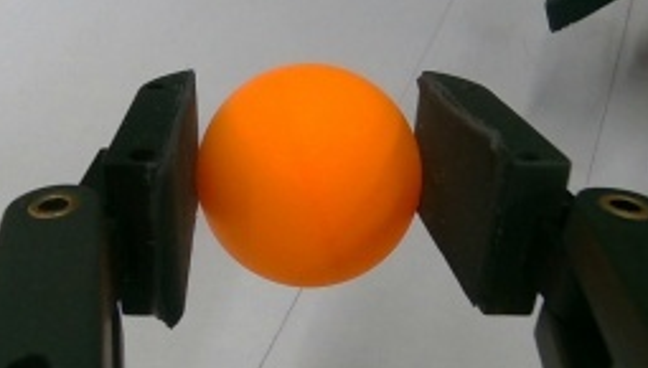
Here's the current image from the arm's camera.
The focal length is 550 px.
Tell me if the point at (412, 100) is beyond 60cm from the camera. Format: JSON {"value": false}
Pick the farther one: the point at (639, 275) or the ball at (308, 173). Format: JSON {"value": "ball at (308, 173)"}
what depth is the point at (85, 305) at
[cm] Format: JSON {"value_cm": 5.8}
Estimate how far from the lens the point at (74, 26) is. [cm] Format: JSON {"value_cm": 27.8}
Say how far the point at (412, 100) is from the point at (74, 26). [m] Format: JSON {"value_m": 0.180}
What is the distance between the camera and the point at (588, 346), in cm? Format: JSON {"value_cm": 7.9}
